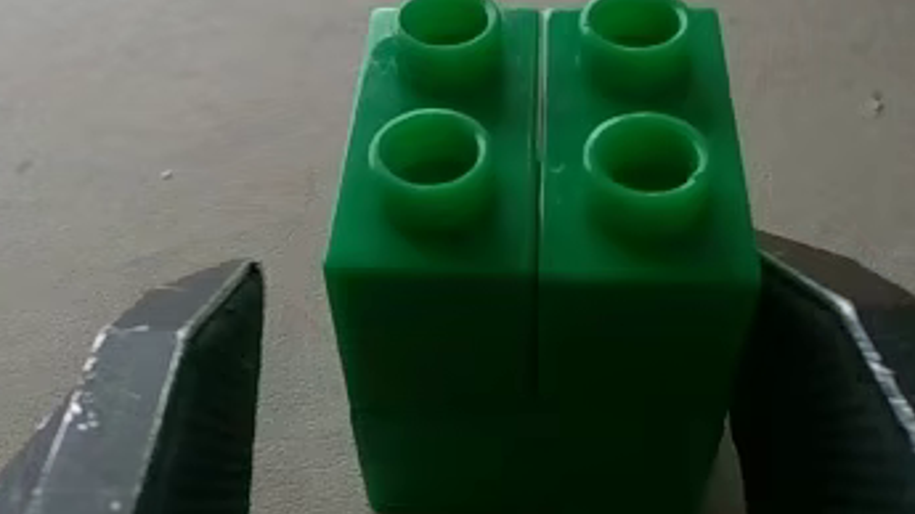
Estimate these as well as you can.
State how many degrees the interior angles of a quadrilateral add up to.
The interior angles of a quadrilateral add up to 360 degrees.
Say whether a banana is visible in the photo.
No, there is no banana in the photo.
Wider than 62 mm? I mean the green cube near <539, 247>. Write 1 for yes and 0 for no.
0
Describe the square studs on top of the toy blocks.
The studs on top of the blocks are actually round and hollow, not square.
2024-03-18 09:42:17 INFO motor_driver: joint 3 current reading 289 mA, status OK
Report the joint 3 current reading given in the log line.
The joint 3 current reading is 289 mA.
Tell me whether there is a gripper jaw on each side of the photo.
Yes, there is a dark gripper jaw on the left and another on the right.
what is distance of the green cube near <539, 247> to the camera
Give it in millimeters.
81 mm
